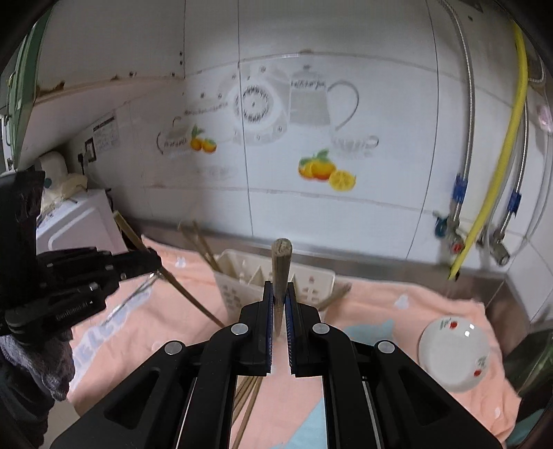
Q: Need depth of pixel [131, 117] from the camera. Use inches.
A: 15.3in
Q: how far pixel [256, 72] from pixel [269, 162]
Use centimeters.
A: 16.6cm
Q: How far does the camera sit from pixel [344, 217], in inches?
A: 14.8in
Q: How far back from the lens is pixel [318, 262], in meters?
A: 0.415m
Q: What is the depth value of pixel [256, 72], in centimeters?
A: 27.8cm
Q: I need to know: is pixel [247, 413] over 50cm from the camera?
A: No
